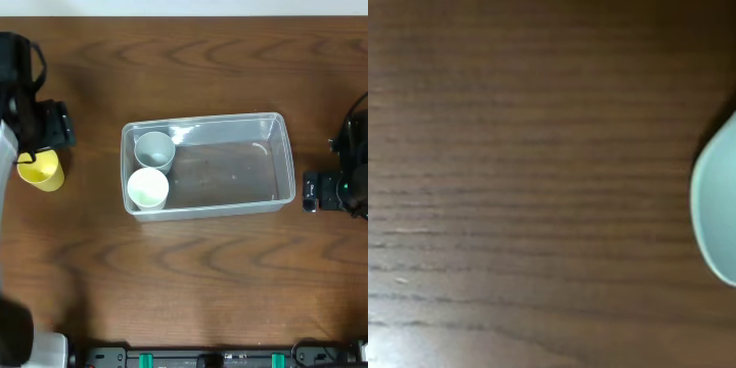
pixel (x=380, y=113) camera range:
0.19m.
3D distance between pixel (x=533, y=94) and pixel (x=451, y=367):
0.10m.
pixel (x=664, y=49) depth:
0.20m.
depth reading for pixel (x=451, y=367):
0.21m.
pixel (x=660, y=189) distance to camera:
0.21m.
